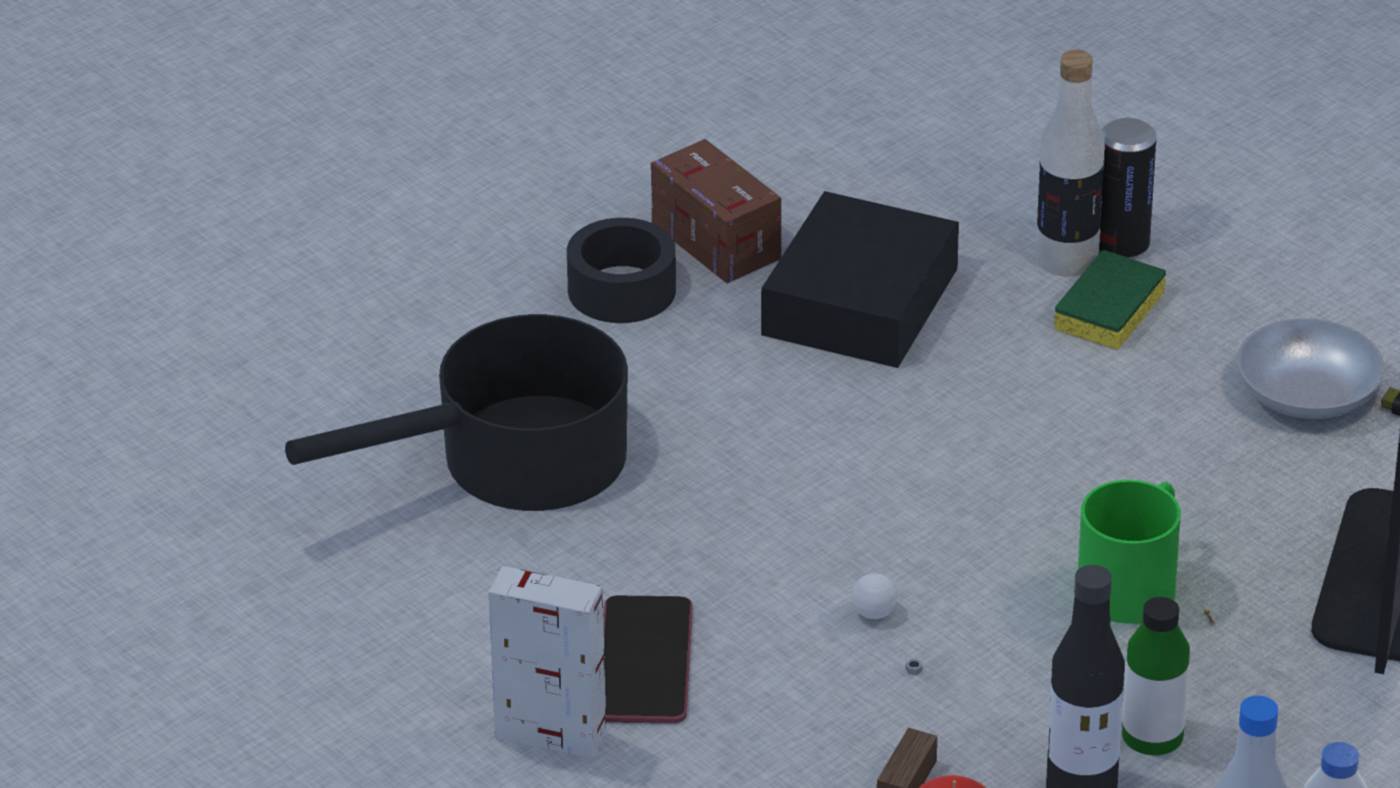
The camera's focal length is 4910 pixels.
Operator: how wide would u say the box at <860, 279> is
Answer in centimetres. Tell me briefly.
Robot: I'd say 16 cm.
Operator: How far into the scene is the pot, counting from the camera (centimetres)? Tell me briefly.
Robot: It's 451 cm away.
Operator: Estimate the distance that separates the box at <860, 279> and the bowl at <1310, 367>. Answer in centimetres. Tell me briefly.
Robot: They're about 43 cm apart.
